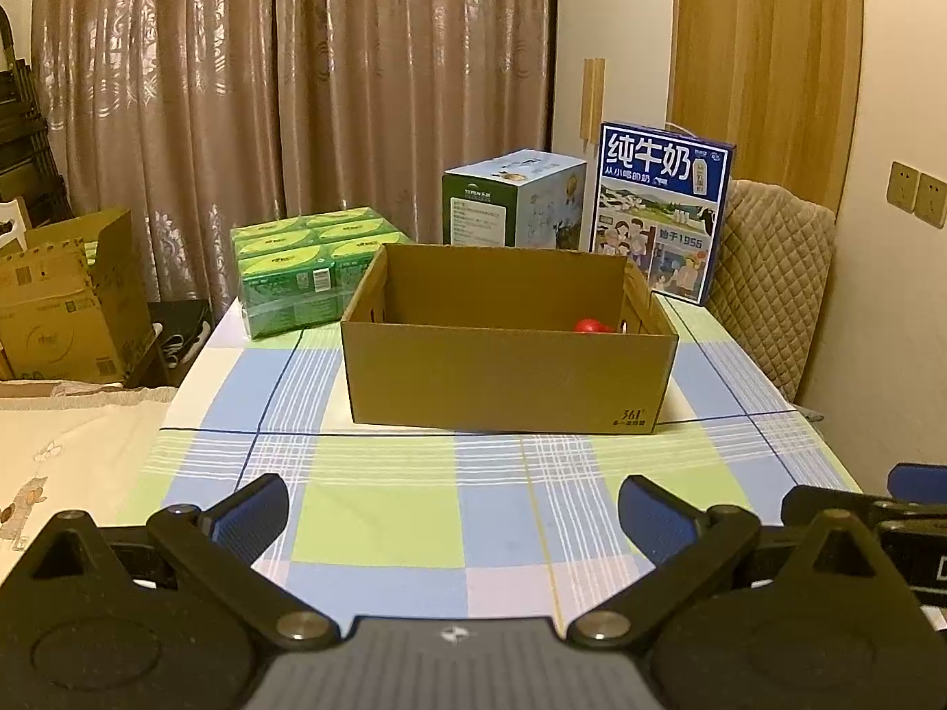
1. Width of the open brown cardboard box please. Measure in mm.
about 331 millimetres
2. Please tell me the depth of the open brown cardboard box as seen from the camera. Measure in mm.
about 513 millimetres
